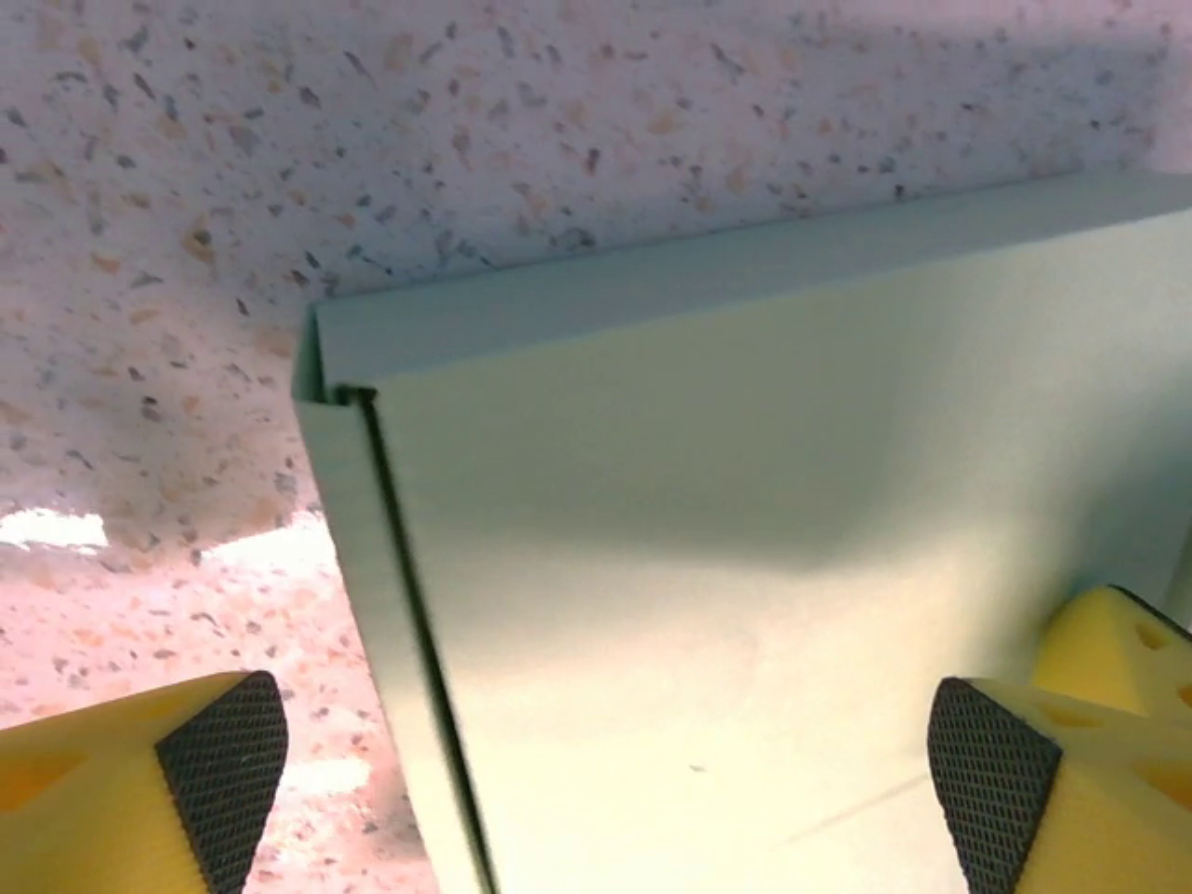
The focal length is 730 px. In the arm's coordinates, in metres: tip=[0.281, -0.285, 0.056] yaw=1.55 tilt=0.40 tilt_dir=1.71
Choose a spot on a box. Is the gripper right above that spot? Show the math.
Box: at (680, 507)
Spot straight below the gripper: (587, 679)
Offset right in the picture ≈ 0.012 m
Offset up in the picture ≈ 0.025 m
Picture right, in the arm's axes = (cos(yaw), sin(yaw)) = (cos(1.55), sin(1.55)) = (0.021, 1.000)
Picture up, in the arm's axes = (-sin(yaw), cos(yaw)) = (-1.000, 0.021)
Move = offset right × picture right + offset up × picture up = 0.012 × (0.021, 1.000) + 0.025 × (-1.000, 0.021) = (-0.025, 0.013) m
Target = tip + move = (0.281, -0.285) + (-0.025, 0.013) = (0.256, -0.272) m
Distance to move = √((-0.025)² + 0.013²) = 0.028 m
Lined up (within 0.02 m)? 0.028 ≥ 0.02, so no
